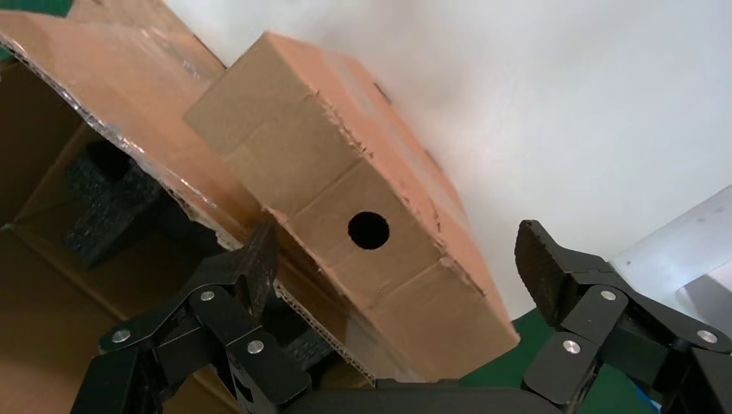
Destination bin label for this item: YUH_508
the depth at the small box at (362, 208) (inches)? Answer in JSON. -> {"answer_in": 6.5}
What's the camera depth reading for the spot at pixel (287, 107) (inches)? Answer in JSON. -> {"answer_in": 6.0}
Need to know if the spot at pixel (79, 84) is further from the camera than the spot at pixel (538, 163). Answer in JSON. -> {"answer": false}
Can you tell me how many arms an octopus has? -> An octopus has eight arms.
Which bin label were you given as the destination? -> YUH_508
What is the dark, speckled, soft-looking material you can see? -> Black foam padding
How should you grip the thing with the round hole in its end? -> Gently, by its opposite sides
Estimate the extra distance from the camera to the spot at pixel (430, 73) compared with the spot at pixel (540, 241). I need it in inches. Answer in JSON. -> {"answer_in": 8.9}
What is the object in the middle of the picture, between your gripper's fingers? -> A closed cardboard box
